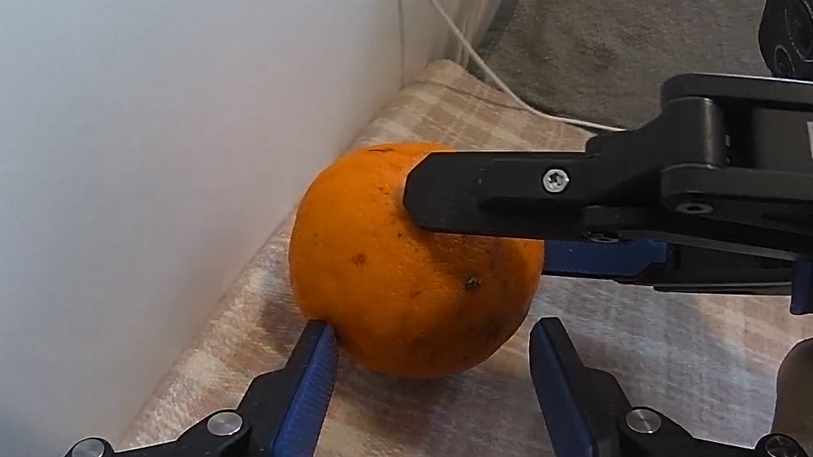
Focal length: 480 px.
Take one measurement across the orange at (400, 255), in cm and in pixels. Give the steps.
Actual span ≈ 7.0 cm
Edge pixels: (321, 173), (494, 352)
Span in the image = √((494 - 321)² + (352 - 173)²) = 249 px
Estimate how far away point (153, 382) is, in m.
0.122
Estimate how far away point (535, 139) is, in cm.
28.0
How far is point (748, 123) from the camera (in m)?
0.057
